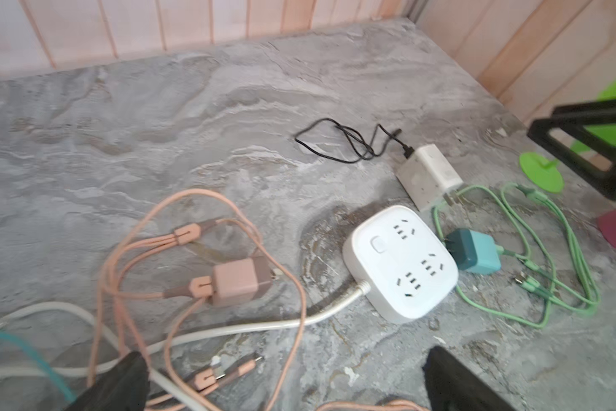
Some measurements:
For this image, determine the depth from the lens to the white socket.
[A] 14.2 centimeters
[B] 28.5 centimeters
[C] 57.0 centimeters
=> [B] 28.5 centimeters
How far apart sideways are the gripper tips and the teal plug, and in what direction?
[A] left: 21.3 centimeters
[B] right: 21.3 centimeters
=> [B] right: 21.3 centimeters
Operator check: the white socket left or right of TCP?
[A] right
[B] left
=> [A] right
